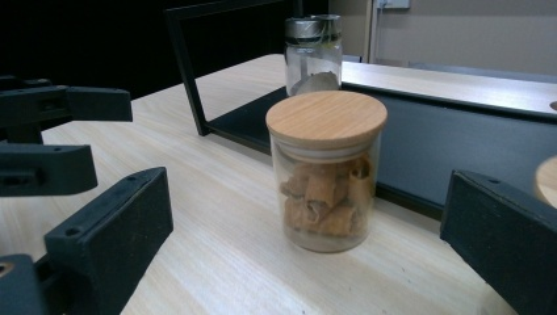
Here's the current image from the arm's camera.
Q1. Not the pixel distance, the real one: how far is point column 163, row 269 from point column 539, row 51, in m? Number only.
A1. 1.763

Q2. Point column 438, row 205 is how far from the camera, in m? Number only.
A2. 0.199

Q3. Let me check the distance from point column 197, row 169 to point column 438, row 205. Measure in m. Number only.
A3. 0.220

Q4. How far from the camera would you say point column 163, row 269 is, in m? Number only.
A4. 0.194

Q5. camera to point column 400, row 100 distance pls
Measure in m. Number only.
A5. 0.386

